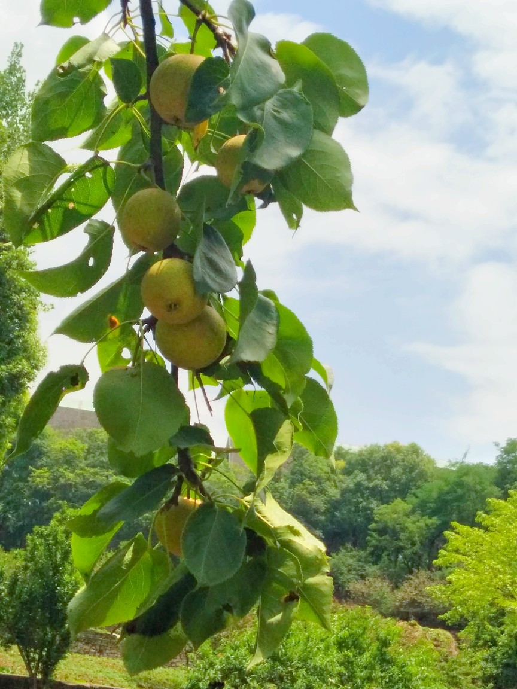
Prompt: Depth-wise, which is further back, pixel (205, 79) or the large green leaf @ (118, 587)? Reply in plain English.
Response: Measured from the camera, the farther of pixel (205, 79) and the large green leaf @ (118, 587) is the large green leaf @ (118, 587).

Prompt: What's the camera depth reading for the yellow-green pear @ (173, 88)? I need it in m. Reply in plain English.
Response: The yellow-green pear @ (173, 88) lies at roughly 0.889 m from the camera.

Prompt: what depth is the cluster of pears @ (172, 284) at
I need it in m. Reply in plain English.
Response: The cluster of pears @ (172, 284) sits 0.816 m from the camera.

Prompt: Estimate depth: the green leaf @ (108, 305). I need it in m. Reply in plain English.
Response: Measured from the camera, the green leaf @ (108, 305) is 0.930 m away.

Prompt: I want to know how far pixel (285, 553) is from the camera. I need it in m. Reply in plain English.
Response: Seen from the camera, pixel (285, 553) lies at a depth of 0.880 m.

Prompt: Estimate the distance between the camera and pixel (149, 197). I need it in m. Reply in plain English.
Response: The distance from the camera to pixel (149, 197) is 0.857 m.

Prompt: Is pixel (292, 372) out past 1.8 m from the camera?
Response: nope

